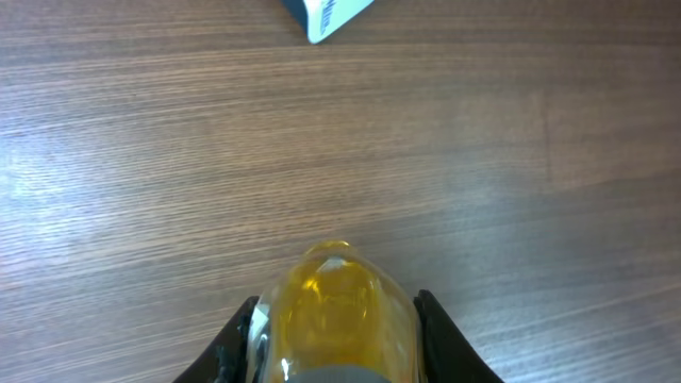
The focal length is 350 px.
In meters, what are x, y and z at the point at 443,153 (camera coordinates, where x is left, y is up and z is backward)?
(-0.092, 0.035, -0.310)

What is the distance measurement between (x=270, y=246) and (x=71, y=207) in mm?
144

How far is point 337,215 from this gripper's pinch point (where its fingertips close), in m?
0.19

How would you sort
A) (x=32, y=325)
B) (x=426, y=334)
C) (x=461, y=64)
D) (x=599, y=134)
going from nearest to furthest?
(x=426, y=334)
(x=32, y=325)
(x=461, y=64)
(x=599, y=134)

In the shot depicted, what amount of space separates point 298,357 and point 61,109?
260 mm

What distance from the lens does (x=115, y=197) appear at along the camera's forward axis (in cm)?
25.1

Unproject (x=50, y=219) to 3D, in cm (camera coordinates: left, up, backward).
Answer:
(20.6, -1.9, -24.2)

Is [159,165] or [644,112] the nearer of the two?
[159,165]

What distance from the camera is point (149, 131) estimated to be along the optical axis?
0.846ft

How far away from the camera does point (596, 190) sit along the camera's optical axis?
1.140 feet

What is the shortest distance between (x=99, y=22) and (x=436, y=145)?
0.928ft

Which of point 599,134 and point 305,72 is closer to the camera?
point 305,72

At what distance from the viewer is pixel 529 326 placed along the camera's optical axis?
12.82 inches

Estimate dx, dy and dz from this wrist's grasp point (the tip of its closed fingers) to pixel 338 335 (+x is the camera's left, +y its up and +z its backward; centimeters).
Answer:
(0.0, -1.1, -1.3)

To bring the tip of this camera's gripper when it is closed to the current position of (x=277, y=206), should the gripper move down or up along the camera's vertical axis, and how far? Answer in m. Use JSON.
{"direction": "up", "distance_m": 0.022}

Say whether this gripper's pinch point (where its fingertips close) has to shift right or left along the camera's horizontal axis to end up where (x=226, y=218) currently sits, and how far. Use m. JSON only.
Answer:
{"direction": "left", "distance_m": 0.088}

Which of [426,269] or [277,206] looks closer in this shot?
[277,206]

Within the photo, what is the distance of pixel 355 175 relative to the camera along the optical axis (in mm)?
292

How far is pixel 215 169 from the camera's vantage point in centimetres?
26.7

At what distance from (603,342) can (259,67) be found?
422 millimetres

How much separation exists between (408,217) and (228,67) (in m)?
0.19

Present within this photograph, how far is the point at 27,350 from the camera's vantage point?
236mm

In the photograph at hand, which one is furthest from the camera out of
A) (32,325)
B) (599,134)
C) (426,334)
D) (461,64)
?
(599,134)

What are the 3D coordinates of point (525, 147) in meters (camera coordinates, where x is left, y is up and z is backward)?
(-0.177, 0.043, -0.330)

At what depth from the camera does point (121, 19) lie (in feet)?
0.84

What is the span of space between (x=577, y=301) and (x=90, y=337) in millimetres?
423

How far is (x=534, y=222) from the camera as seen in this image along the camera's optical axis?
1.082 feet
